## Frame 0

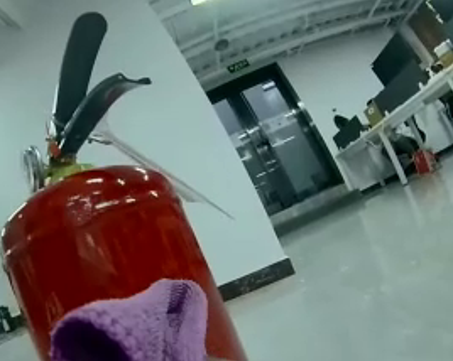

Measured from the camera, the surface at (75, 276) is 10 centimetres away.
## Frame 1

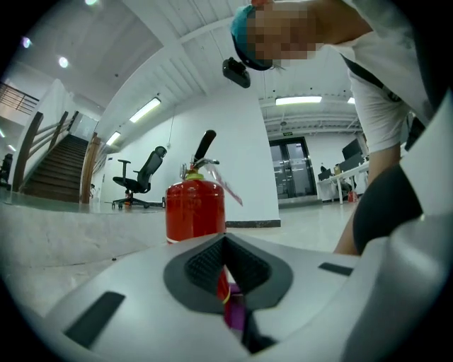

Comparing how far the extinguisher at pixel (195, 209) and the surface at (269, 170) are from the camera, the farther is the surface at (269, 170).
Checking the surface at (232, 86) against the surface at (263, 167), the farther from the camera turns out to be the surface at (232, 86).
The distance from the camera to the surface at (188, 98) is 221 centimetres.
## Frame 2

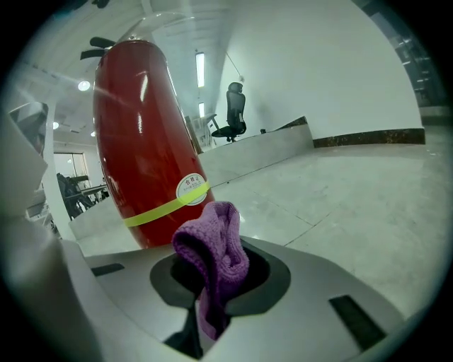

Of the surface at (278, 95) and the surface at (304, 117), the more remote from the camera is the surface at (278, 95).
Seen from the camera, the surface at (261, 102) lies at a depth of 143 centimetres.
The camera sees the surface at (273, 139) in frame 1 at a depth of 394 centimetres.
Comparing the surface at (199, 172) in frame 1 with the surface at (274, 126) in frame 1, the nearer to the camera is the surface at (199, 172) in frame 1.
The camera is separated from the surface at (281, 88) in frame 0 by 447 centimetres.
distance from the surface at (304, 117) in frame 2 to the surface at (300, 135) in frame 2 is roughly 25 centimetres
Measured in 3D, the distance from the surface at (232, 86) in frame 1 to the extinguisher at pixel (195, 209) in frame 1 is 262 centimetres.
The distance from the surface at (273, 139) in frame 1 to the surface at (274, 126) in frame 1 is 66 centimetres.
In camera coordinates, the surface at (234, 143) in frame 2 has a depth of 81 centimetres.
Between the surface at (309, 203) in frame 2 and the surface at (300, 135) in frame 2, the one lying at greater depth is the surface at (300, 135) in frame 2.
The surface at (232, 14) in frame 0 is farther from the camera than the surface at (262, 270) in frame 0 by 190 centimetres.
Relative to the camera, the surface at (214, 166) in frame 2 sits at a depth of 82 centimetres.
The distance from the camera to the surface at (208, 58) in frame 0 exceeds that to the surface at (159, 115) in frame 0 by 245 centimetres.
